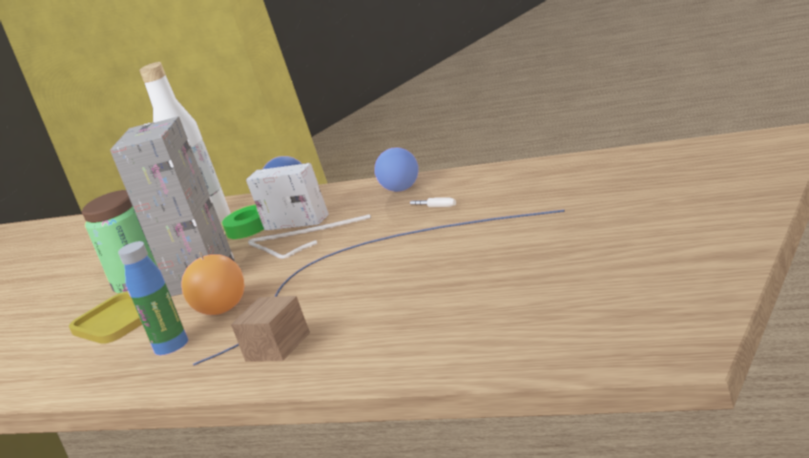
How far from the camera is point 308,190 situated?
1.922m

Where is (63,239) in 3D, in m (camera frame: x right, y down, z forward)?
(-0.501, 0.016, 2.203)

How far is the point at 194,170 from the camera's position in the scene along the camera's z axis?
6.057ft

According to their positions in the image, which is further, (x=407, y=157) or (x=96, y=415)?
(x=407, y=157)

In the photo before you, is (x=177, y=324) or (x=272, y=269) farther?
(x=272, y=269)

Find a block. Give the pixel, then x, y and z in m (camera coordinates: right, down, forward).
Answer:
(270, 328), at (-0.142, 0.105, 1.585)

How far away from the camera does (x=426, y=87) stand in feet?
17.467

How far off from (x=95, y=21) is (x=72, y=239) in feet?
7.247

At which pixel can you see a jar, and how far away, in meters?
(114, 233), 1.878 meters

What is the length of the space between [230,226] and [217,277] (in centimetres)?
25.2

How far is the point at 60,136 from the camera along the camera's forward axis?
4543mm

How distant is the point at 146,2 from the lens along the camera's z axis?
13.704 feet

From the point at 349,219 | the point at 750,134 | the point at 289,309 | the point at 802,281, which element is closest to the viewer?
the point at 289,309

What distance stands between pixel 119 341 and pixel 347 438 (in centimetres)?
145.6

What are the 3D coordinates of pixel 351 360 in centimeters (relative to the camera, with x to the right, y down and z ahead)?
(-5.5, 13.6, 155.1)

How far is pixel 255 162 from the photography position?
4.288m

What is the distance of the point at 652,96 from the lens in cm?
453.0

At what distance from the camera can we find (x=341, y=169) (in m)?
4.799

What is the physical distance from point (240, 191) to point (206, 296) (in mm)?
2645
